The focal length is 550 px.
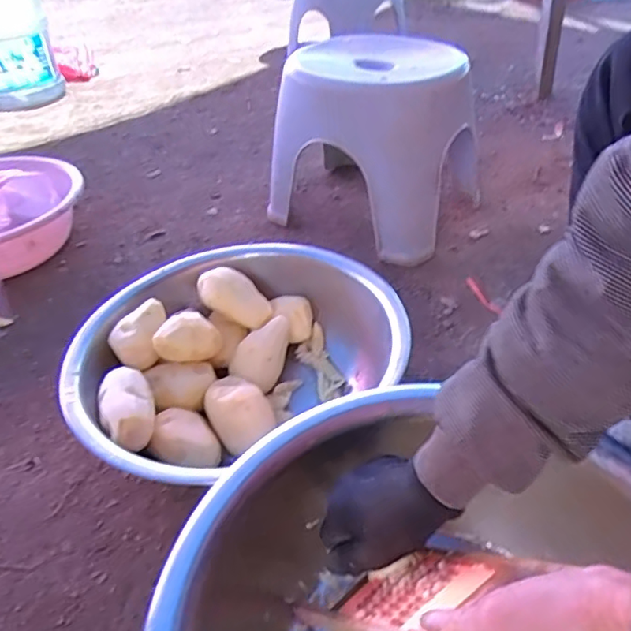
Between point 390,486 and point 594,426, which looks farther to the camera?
point 390,486

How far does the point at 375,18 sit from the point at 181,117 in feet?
2.26

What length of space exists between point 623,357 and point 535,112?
4.218 ft

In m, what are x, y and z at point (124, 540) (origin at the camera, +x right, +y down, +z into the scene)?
(-0.201, 0.236, 0.582)

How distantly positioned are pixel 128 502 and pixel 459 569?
385mm

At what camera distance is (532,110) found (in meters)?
1.45

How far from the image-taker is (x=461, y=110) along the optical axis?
0.89m

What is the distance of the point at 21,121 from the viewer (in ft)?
5.76

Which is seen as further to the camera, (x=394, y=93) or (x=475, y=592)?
(x=394, y=93)

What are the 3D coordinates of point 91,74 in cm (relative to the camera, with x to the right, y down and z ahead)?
(-83.7, -89.8, 206.6)

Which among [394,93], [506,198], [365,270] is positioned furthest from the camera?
[506,198]

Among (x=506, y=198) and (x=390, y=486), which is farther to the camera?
(x=506, y=198)

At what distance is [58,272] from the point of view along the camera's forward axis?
1008mm

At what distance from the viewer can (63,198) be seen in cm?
100.9

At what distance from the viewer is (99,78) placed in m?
2.06

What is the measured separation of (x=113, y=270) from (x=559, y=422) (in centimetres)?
86.0

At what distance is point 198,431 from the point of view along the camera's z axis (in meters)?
0.61

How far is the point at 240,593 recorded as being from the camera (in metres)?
0.49

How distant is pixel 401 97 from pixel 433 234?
233mm

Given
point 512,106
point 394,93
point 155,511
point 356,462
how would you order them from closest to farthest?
point 356,462
point 155,511
point 394,93
point 512,106

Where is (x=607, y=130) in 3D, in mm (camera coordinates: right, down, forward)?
(227, -144, 431)

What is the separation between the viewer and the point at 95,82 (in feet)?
6.64

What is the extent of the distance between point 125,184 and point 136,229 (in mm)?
246
